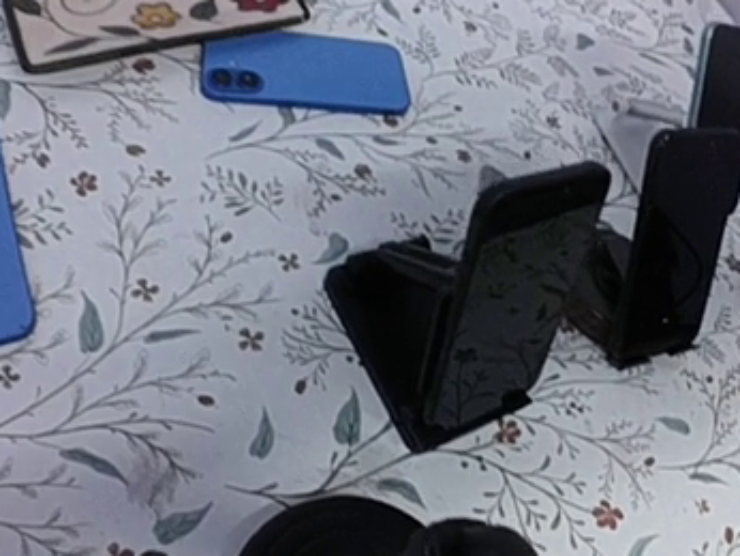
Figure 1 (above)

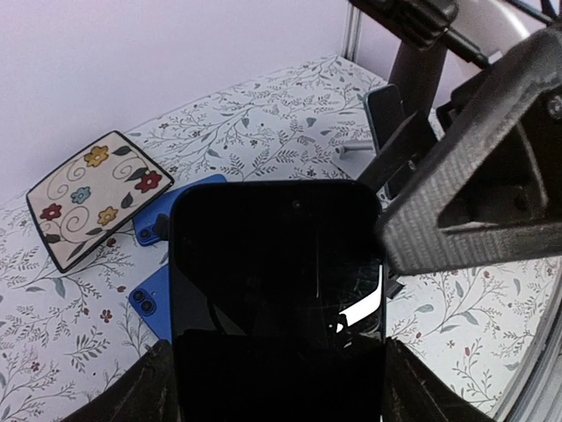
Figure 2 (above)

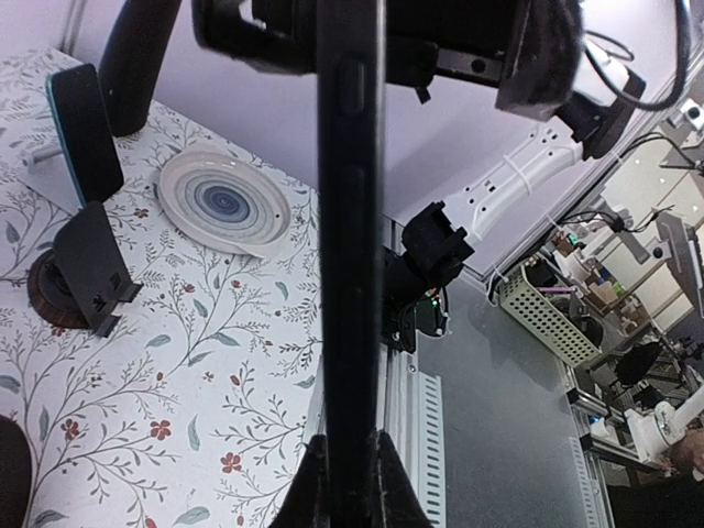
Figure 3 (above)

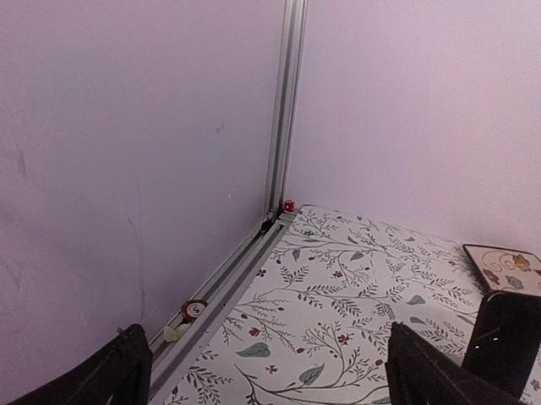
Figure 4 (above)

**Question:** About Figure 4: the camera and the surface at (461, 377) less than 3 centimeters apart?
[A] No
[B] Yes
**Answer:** [A] No

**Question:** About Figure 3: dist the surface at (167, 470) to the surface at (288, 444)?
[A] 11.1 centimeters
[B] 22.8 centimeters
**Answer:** [A] 11.1 centimeters

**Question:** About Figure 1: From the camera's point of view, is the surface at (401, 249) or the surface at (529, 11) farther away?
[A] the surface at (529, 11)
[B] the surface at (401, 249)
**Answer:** [A] the surface at (529, 11)

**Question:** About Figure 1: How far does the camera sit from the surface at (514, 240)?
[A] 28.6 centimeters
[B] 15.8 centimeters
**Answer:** [A] 28.6 centimeters

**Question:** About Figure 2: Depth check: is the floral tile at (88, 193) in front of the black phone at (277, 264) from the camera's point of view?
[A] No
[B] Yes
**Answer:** [A] No

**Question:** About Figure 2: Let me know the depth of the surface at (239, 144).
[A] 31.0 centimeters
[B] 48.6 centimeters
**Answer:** [B] 48.6 centimeters

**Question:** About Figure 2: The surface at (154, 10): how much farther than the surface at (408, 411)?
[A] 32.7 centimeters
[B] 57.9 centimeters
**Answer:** [A] 32.7 centimeters

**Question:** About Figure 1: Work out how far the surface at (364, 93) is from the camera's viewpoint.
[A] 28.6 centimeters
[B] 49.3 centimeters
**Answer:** [B] 49.3 centimeters

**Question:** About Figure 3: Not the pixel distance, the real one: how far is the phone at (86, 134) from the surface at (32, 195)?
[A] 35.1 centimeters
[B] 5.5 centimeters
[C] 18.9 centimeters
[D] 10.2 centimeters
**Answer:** [D] 10.2 centimeters

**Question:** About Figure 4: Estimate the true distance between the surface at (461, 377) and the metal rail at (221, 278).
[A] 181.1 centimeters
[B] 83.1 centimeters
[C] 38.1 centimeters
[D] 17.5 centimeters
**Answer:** [C] 38.1 centimeters

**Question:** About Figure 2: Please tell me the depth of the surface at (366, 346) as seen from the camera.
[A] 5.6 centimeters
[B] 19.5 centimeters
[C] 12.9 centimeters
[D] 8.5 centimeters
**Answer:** [D] 8.5 centimeters

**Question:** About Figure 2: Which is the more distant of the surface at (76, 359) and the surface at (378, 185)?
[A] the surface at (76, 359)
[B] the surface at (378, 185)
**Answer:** [A] the surface at (76, 359)

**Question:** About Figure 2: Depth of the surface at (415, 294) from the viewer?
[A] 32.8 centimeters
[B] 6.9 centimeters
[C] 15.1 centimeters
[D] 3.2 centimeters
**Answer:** [A] 32.8 centimeters

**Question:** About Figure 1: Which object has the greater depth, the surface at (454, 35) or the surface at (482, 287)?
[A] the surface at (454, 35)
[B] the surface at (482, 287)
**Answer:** [A] the surface at (454, 35)

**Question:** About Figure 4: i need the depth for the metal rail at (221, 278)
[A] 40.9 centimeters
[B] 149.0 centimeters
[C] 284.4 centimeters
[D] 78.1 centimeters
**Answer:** [A] 40.9 centimeters

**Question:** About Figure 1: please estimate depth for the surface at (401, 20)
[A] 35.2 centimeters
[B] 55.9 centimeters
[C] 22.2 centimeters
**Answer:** [B] 55.9 centimeters

